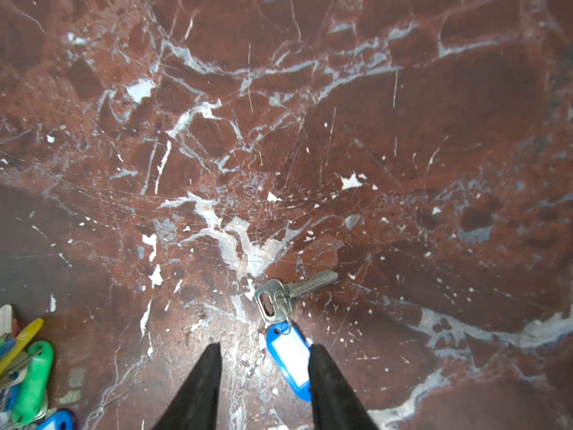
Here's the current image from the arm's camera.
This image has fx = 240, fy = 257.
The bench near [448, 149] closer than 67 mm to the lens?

No.

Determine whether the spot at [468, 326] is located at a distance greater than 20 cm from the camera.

No.

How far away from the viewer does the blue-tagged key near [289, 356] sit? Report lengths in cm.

Approx. 15.3 cm.

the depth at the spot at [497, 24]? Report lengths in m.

Approx. 0.158 m.

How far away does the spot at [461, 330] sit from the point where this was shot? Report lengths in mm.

Approx. 152 mm.

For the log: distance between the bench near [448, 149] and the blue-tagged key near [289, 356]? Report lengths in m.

Approx. 0.153 m.

